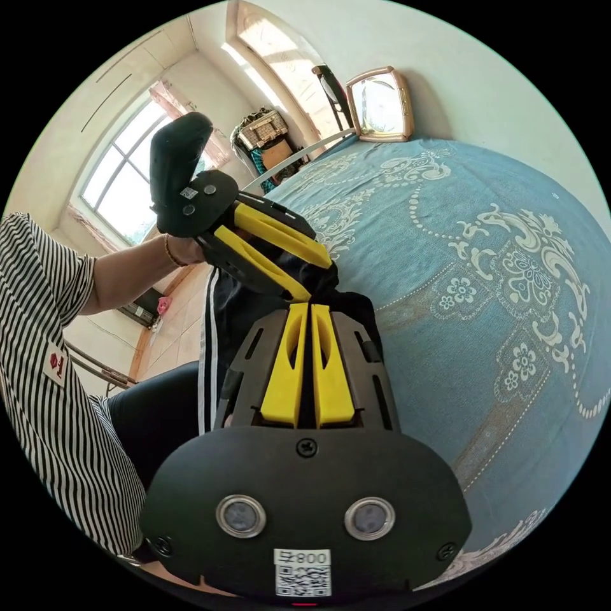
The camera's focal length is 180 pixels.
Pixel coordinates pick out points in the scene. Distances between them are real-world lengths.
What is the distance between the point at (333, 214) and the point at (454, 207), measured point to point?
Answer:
34.0 centimetres
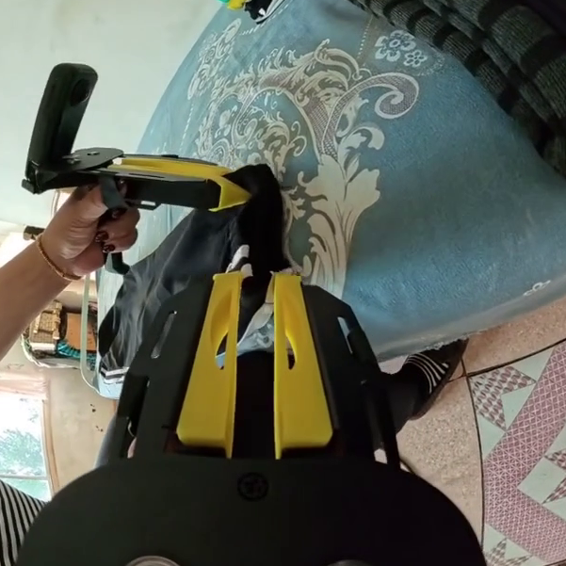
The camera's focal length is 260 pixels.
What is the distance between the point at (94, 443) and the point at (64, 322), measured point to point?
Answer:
207.6 centimetres
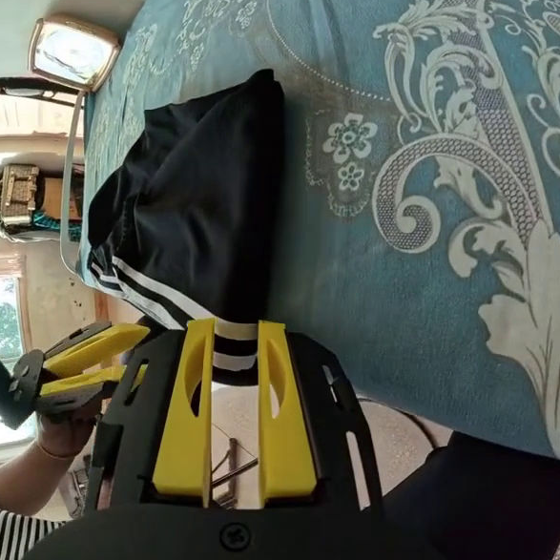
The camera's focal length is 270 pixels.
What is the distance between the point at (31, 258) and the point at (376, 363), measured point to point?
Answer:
442.9 centimetres
